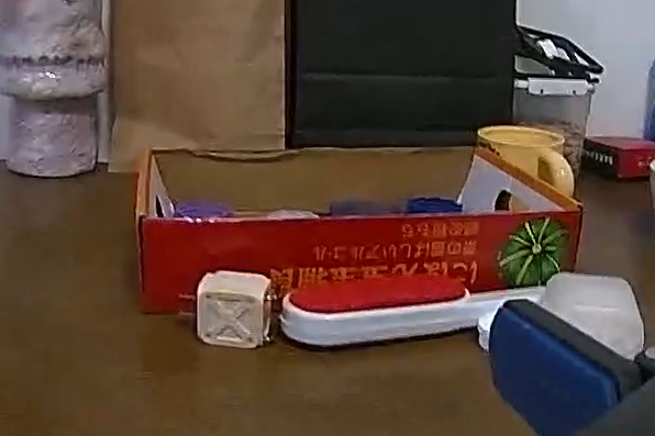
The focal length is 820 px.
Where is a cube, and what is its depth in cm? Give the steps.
Position in the image: (235, 308)
Endpoints: (194, 306), (273, 313)
Apparent size = √((273 − 194)² + (313 − 306)²) = 79 px
True size ≈ 4.9 cm
Depth = focal length × true size / apparent size = 820 × 4.9 / 79 = 50.9 cm
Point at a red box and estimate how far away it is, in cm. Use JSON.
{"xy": [345, 249], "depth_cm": 55.1}
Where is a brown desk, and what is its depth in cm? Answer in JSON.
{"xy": [40, 428], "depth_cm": 40.0}
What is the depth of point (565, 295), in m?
0.480
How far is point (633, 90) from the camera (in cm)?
101.5
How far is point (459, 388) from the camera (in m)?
0.447
